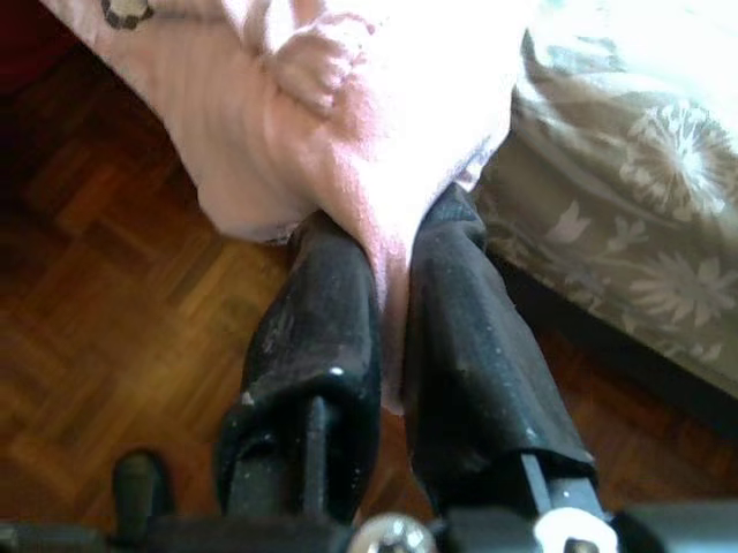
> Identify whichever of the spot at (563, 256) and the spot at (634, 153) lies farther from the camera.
the spot at (563, 256)
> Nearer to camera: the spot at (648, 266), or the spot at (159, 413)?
the spot at (648, 266)
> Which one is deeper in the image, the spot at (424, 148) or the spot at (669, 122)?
the spot at (669, 122)
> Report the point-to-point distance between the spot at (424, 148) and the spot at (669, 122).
0.338 m
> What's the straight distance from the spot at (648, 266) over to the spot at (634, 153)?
0.125 m
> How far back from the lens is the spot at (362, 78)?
0.075 m
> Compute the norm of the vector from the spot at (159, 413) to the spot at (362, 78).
0.708 m
